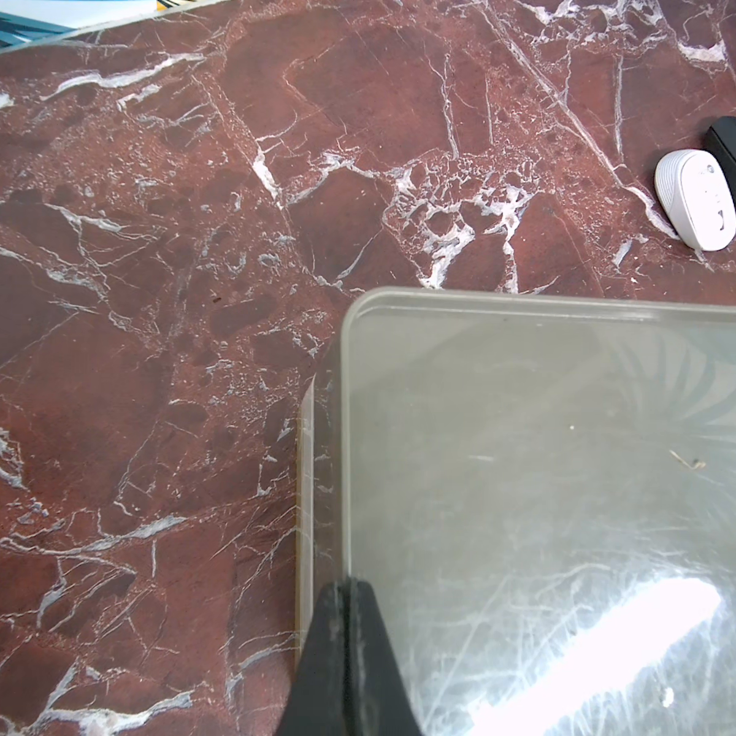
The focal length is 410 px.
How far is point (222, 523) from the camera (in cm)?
29.1
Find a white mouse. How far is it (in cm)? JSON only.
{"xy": [691, 182], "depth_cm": 38.5}
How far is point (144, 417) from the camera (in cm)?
29.5
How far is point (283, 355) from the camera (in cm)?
32.0
